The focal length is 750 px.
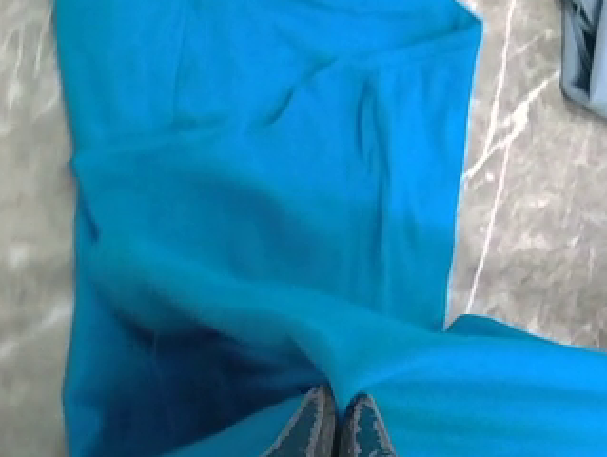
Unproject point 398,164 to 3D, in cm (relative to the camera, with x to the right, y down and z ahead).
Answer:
(5.2, -3.3, 40.3)

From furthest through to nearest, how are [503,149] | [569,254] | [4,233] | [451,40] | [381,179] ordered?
[569,254] > [503,149] > [451,40] > [381,179] > [4,233]

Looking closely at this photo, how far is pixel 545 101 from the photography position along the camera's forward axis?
50.5 centimetres

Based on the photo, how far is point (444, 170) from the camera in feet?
1.398

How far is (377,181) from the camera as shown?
396 millimetres

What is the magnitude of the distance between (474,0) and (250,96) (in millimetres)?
188

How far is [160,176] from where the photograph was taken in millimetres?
319

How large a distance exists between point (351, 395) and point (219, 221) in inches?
7.94

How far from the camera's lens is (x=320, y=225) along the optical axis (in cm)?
36.6

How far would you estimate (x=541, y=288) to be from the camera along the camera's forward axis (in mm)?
495

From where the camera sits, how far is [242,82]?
34.3 centimetres

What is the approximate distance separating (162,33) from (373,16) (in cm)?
12.6

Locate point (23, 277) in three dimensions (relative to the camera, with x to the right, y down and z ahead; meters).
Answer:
(-0.103, 0.019, 0.286)

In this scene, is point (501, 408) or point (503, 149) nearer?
point (501, 408)

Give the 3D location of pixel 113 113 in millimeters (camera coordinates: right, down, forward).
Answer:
(-74, -44, 307)

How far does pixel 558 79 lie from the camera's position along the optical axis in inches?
20.32

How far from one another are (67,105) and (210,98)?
0.200 ft

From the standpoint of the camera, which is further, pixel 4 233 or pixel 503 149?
pixel 503 149

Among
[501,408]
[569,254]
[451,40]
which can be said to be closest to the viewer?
[501,408]

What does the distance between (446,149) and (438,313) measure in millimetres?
93

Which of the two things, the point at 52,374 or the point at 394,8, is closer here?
the point at 52,374

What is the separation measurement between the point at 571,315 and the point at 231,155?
30.2 centimetres

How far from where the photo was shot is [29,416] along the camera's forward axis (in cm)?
28.3
